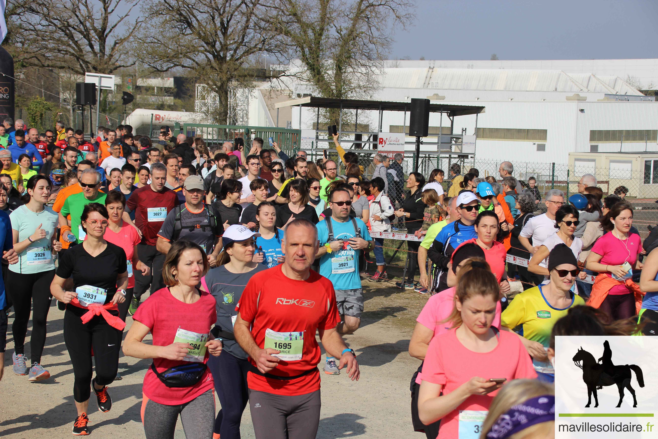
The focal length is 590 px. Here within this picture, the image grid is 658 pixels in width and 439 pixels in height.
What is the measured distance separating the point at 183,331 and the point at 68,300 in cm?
149

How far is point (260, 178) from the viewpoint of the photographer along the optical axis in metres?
7.58

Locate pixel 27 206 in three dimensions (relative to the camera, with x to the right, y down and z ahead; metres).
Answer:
(-3.03, -0.13, 5.95)

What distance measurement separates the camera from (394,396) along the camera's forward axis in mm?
5812

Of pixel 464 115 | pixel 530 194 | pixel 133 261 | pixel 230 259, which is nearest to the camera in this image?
pixel 230 259

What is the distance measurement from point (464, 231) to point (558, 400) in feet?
11.8

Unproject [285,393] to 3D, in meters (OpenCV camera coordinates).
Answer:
(-0.25, 0.99, 3.37)

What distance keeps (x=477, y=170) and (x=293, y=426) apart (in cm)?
914

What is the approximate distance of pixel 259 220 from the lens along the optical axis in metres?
5.45

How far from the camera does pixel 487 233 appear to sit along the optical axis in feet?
15.3

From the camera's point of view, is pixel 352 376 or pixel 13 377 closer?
pixel 352 376

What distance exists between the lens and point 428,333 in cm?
352

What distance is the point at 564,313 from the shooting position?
3689 mm

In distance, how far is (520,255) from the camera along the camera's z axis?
882 centimetres

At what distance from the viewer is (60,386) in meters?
5.89

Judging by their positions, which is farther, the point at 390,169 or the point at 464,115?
the point at 464,115

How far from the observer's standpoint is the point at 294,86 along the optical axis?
40.5 m

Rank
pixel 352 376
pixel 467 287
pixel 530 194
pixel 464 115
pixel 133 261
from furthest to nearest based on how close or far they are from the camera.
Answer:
pixel 464 115
pixel 530 194
pixel 133 261
pixel 352 376
pixel 467 287

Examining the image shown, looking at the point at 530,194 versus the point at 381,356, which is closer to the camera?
the point at 381,356

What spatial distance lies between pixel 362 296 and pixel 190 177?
2.62 metres

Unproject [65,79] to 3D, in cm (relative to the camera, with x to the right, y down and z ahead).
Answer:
(-1440, -767, 3241)

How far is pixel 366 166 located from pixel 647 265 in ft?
54.1

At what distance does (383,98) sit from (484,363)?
165ft
